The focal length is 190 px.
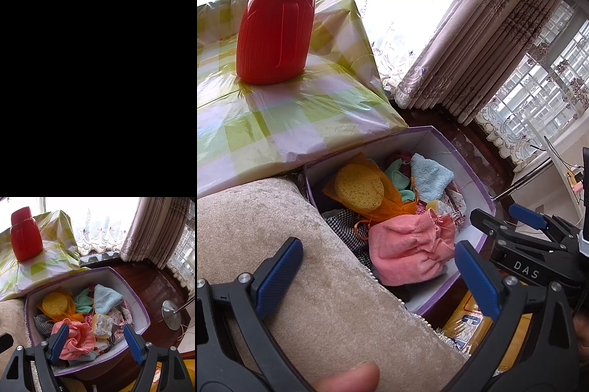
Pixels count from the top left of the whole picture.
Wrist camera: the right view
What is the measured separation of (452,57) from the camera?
100.5 centimetres

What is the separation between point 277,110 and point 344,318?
10.17 inches

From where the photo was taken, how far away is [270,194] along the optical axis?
0.134m

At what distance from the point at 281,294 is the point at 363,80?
356 mm

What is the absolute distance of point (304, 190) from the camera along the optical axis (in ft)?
0.668

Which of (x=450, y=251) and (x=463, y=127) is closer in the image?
(x=450, y=251)

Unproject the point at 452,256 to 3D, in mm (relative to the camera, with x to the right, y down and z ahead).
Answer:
(78, 78, 227)

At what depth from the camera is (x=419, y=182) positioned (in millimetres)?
362

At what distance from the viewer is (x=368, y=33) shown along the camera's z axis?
0.708 metres

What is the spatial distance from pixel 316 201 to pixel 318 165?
5.6 centimetres

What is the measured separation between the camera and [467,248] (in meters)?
0.099

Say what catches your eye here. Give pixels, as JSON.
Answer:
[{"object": "beige cushion", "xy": [256, 241]}]

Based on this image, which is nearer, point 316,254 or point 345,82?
point 316,254

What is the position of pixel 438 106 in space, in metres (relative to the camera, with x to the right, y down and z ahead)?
(0.485, -0.924, 1.735)

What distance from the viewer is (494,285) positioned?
67mm

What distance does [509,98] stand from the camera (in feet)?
5.141

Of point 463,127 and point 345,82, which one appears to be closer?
point 345,82

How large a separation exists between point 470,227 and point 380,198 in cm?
24.8
